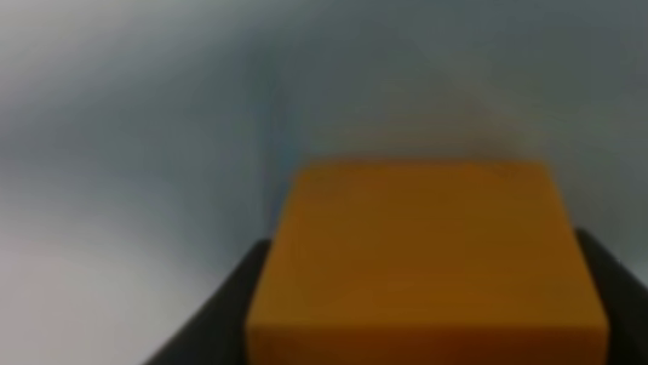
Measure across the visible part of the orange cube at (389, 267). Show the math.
Real span ≈ 4.3 cm
Opposite edges: (263, 267), (588, 267)
Span in the image = 588 − 263 = 325 px
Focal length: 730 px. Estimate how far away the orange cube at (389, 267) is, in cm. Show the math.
Distance = focal length × real span / span in the image = 730 × 4.3 / 325 = 9.7 cm
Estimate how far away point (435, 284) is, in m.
0.093
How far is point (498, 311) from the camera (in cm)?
8.9
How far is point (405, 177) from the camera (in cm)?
11.4
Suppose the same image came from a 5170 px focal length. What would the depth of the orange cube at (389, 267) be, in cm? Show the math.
Distance = focal length × real span / span in the image = 5170 × 4.3 / 325 = 68.4 cm
